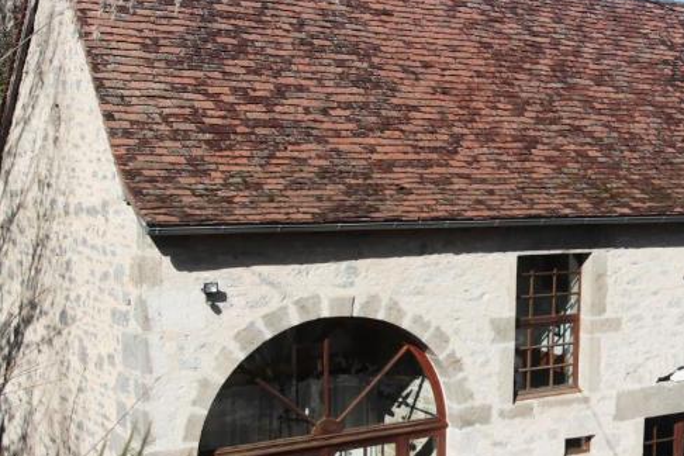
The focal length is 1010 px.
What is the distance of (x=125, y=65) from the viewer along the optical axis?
9.37 m

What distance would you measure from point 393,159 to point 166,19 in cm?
259

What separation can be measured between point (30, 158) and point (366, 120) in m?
3.69

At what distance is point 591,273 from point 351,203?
9.79 ft

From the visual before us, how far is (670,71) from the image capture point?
12891mm

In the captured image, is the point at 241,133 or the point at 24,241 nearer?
the point at 241,133

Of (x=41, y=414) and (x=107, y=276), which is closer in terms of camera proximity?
(x=107, y=276)

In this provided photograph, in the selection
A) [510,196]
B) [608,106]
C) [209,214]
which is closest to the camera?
[209,214]

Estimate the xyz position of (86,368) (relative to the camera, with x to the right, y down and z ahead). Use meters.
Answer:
(-2.37, 1.31, 9.63)

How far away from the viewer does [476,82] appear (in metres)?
11.2

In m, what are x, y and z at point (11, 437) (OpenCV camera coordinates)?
(-3.69, 2.35, 11.65)

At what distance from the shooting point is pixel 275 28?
10580mm

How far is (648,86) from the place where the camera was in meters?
12.4

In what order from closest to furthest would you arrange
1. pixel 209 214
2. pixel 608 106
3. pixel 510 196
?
pixel 209 214
pixel 510 196
pixel 608 106

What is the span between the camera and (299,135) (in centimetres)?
959

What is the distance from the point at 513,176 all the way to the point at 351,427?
300 centimetres

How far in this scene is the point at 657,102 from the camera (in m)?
12.3

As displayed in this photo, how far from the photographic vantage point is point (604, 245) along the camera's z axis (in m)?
10.5

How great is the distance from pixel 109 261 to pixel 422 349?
3048 mm

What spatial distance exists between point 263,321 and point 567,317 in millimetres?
3525

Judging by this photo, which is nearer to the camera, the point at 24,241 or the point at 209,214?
the point at 209,214

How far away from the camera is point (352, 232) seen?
30.1 ft

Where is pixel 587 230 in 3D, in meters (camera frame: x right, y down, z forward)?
(2.56, 0.02, 10.37)
